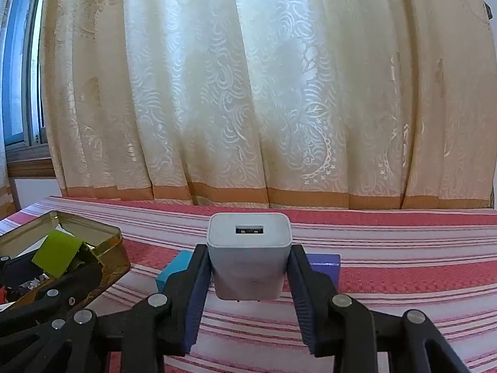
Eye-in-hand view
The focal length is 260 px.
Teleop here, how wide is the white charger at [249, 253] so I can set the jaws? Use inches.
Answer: Something like 1.3 inches.
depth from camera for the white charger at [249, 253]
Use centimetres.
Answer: About 10.7 centimetres.
